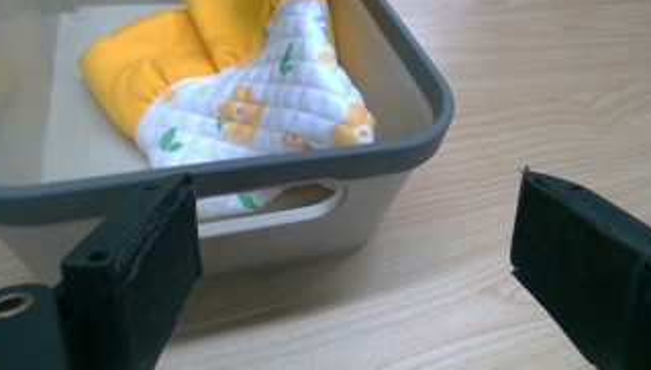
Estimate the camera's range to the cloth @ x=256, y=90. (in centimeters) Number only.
22.5
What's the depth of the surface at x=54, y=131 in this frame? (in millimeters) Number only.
249
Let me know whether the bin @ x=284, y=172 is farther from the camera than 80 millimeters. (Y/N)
Y
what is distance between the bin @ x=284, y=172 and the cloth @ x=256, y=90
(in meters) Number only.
0.088
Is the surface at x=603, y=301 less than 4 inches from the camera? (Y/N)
Y
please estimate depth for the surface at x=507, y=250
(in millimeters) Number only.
255
